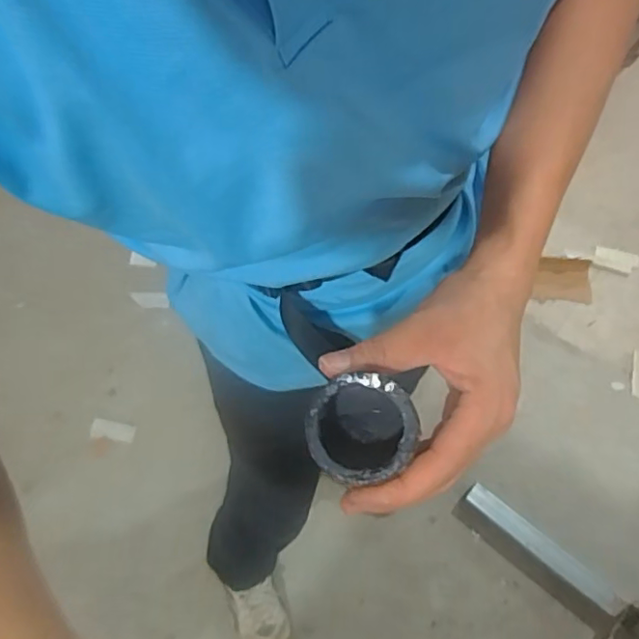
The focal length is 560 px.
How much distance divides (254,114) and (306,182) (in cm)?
5.3

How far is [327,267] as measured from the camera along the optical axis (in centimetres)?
41.8

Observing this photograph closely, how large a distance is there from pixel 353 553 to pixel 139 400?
63.4 centimetres

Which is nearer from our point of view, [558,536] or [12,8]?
[12,8]

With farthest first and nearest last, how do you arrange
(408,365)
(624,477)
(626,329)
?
1. (626,329)
2. (624,477)
3. (408,365)

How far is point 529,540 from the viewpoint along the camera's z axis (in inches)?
46.05

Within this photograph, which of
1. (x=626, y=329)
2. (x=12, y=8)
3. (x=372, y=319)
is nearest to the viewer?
(x=12, y=8)

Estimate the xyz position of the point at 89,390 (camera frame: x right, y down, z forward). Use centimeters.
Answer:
(-56.4, 17.4, 138.3)

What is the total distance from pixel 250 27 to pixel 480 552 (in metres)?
1.24

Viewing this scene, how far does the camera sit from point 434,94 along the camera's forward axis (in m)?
0.30

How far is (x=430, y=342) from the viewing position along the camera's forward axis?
302 millimetres

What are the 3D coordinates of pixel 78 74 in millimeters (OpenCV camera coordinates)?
(-95, -97, 223)

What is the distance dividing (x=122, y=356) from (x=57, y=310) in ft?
0.66

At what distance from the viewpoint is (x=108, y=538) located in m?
1.20

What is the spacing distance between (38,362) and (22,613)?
3.934 feet

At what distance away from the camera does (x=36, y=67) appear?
0.723ft

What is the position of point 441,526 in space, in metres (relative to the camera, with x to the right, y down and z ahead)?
(0.272, 0.461, 1.256)

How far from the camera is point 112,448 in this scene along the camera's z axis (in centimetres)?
132.4

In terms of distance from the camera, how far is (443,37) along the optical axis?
27.8 centimetres

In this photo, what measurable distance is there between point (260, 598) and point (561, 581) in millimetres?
603

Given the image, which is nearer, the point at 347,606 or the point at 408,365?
the point at 408,365

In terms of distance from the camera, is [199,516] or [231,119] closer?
[231,119]

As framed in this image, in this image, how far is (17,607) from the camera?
0.967ft
